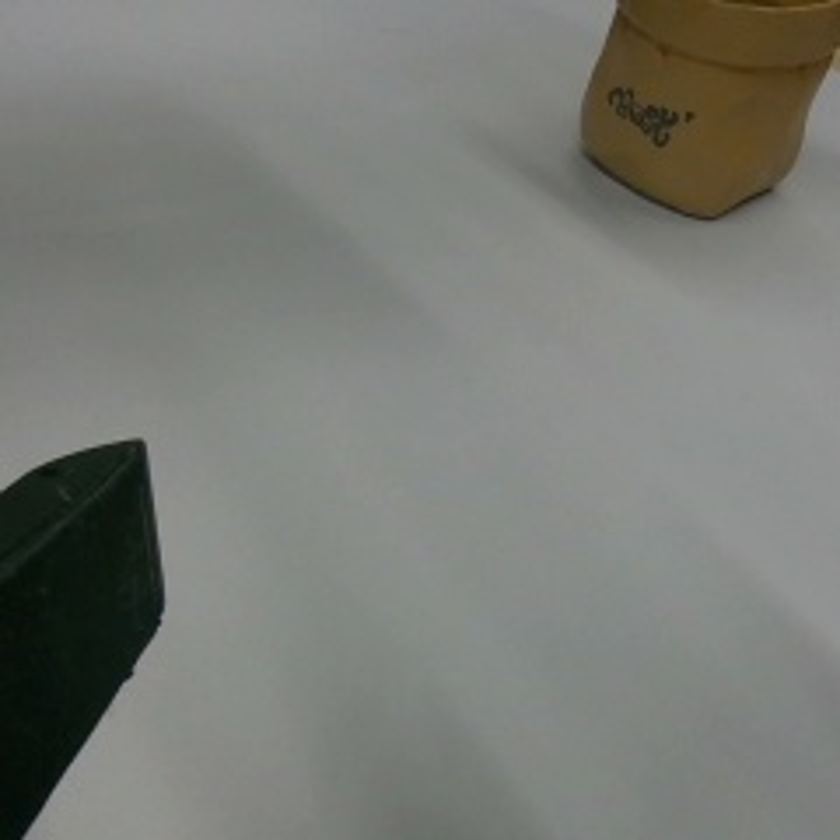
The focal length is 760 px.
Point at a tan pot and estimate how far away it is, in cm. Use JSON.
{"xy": [712, 68], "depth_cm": 24.9}
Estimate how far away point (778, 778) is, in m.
0.15
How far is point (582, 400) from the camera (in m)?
0.22
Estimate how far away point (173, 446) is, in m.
0.21
